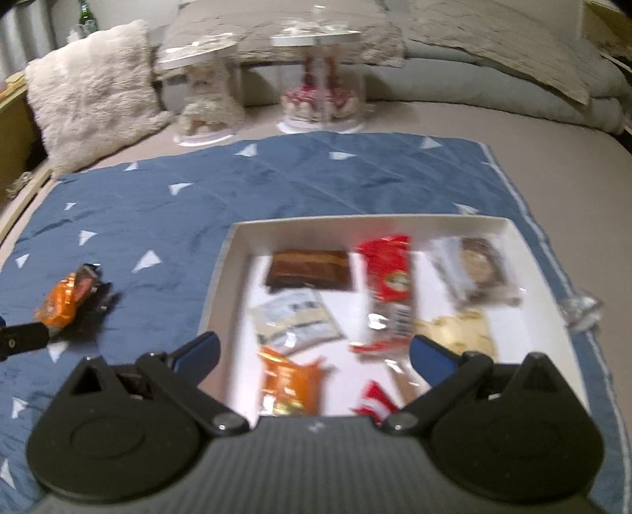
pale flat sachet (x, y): (296, 320)
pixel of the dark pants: not visible
